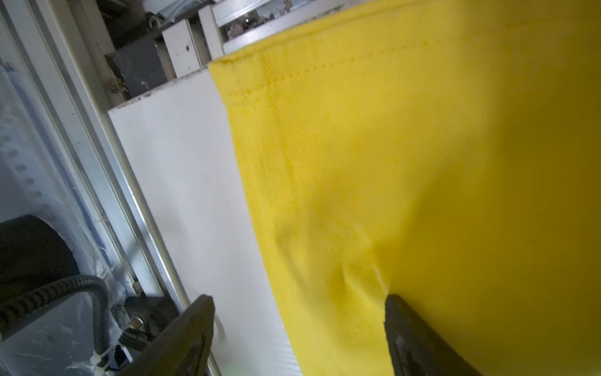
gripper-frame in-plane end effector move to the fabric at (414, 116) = right 5 centimeters / up 7 centimeters
